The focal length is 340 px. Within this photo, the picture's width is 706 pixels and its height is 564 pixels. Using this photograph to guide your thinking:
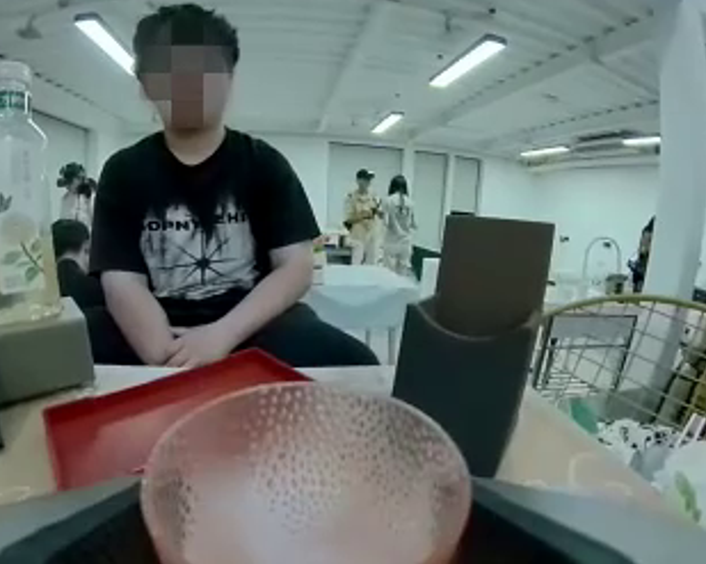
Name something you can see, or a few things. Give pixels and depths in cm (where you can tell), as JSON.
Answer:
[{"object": "pink dimpled glass cup", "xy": [302, 551]}, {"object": "tray", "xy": [156, 414], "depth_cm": 22.8}, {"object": "person", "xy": [183, 247], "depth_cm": 65.7}]

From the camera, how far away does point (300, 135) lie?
187.64 inches

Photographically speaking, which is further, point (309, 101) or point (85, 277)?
point (309, 101)

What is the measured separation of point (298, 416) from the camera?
0.112 m

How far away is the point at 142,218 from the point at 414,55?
11.453 feet

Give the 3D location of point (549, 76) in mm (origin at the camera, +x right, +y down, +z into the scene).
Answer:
(1978, -2042, 2988)

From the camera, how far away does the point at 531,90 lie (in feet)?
11.482

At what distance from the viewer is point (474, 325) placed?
0.769ft

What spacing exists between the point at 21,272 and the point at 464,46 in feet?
12.297

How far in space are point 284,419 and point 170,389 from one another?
20.1 centimetres

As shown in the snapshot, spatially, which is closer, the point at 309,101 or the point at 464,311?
the point at 464,311

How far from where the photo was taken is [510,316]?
0.223 m

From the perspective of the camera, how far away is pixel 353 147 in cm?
484.7

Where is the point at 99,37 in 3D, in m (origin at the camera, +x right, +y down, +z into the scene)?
(-1.826, -1.875, 1.881)

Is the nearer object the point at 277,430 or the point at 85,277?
the point at 277,430

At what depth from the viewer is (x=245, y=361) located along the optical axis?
1.029ft

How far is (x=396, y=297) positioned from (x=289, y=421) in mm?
1751

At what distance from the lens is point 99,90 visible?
10.999 feet
